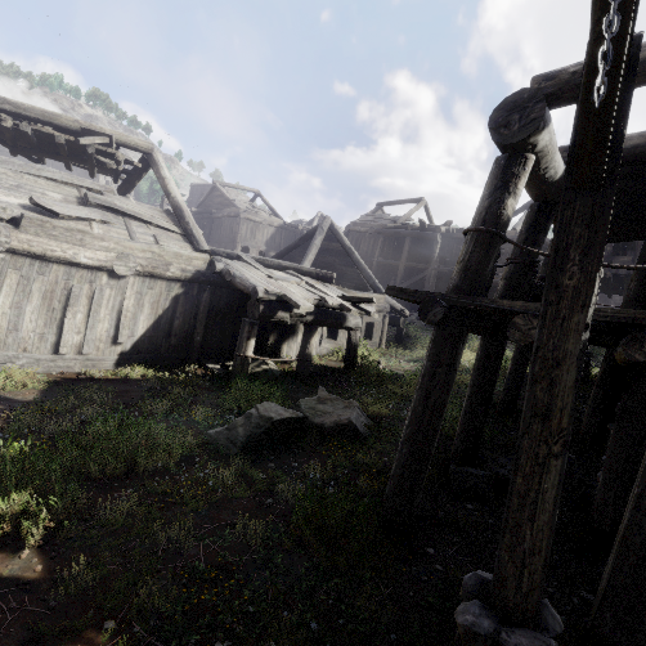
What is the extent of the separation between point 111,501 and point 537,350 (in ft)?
17.1

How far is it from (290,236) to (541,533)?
40468 millimetres

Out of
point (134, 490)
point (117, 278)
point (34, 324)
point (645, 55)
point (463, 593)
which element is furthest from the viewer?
point (117, 278)

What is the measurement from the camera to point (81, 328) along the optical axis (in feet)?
32.0

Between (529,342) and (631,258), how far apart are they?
24.0 meters

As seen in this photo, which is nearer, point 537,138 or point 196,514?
point 537,138

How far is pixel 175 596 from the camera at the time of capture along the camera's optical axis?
382 cm

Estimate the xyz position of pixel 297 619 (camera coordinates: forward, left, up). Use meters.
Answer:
(3.85, 0.22, -2.71)

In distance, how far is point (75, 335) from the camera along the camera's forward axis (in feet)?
31.8

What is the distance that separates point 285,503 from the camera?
574cm

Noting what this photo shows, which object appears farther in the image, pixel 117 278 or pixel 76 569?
pixel 117 278

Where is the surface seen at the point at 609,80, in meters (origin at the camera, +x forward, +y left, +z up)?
(1.97, -1.42, 1.21)

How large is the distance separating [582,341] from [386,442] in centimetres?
644

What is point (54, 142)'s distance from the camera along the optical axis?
12.4 meters

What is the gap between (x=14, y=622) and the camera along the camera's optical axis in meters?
3.49

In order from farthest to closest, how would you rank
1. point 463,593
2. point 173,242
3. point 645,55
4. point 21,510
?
point 173,242, point 21,510, point 645,55, point 463,593

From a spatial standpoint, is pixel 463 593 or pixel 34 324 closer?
pixel 463 593

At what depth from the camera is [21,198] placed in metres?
9.09

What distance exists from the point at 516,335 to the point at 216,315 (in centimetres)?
975

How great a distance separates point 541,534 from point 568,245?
5.76 ft

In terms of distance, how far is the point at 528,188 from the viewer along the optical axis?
234 inches

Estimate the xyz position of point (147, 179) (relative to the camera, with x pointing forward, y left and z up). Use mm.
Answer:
(56933, 24037, 19745)

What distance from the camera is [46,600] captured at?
12.2ft
